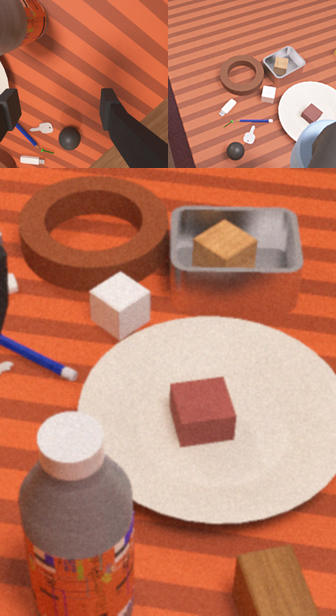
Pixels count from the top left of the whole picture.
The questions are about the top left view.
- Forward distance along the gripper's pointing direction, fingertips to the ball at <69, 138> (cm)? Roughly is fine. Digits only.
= 9
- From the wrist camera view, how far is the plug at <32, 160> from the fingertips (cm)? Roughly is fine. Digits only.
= 26
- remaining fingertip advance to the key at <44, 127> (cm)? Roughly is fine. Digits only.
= 13
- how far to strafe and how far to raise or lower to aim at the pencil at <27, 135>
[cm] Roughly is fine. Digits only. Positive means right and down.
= -8, 15
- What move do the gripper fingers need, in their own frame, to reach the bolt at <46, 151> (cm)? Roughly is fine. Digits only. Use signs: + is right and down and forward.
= -5, 19, 13
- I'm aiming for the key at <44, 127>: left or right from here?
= left
